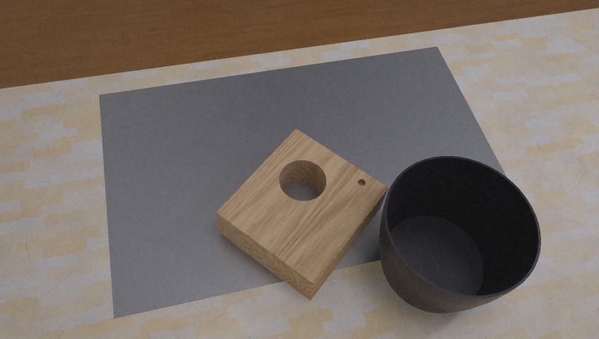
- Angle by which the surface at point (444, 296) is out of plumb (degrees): 3
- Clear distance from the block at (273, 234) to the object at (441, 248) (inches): 0.5
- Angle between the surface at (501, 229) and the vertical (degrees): 10
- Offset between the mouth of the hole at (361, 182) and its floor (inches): 0.3
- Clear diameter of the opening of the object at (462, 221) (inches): 5.9
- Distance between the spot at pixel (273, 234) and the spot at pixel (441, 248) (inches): 8.0
